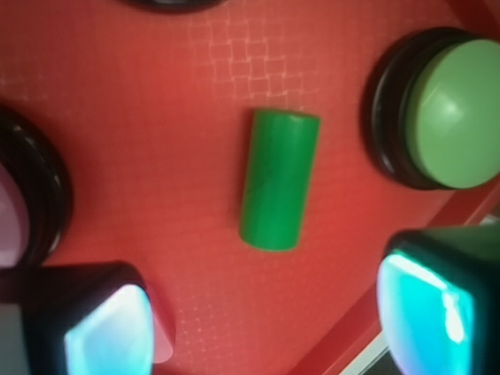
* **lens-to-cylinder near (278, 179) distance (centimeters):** 13
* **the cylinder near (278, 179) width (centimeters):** 3
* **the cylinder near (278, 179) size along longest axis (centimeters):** 6
